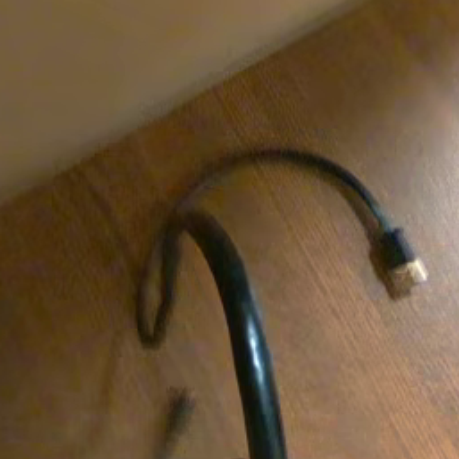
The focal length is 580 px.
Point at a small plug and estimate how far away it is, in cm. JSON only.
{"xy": [406, 272], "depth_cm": 32.6}
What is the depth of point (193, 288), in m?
0.34
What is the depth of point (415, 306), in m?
0.32
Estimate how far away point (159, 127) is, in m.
0.36
